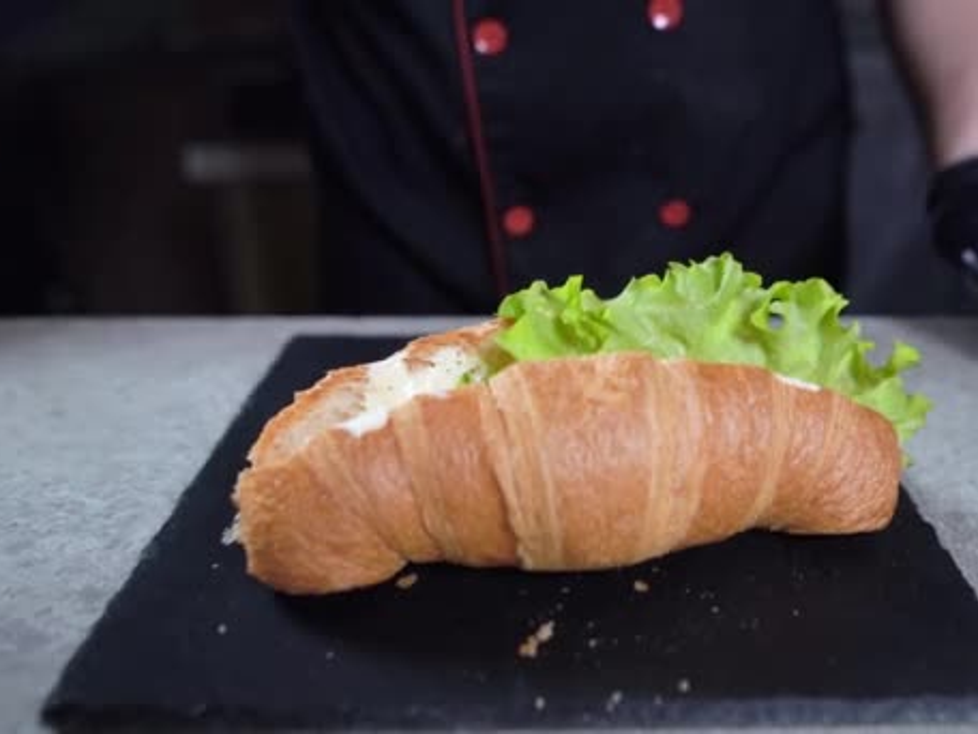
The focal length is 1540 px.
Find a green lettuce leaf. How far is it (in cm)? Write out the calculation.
Location: (717, 329)
Edges: (507, 299), (914, 359)
Apparent size = sqrt((914 - 507)^2 + (359 - 299)^2) = 411 px
Actual size ≈ 12.0 cm
Depth = focal length * actual size / apparent size = 1540 * 12.0 / 411 = 45.0 cm
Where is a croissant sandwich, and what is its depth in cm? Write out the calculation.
Location: (582, 436)
Edges: (234, 494), (916, 359)
Apparent size = sqrt((916 - 234)^2 + (494 - 359)^2) = 695 px
Actual size ≈ 19.3 cm
Depth = focal length * actual size / apparent size = 1540 * 19.3 / 695 = 42.8 cm
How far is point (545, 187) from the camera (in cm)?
65.4
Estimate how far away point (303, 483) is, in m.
0.413
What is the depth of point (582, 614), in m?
0.421
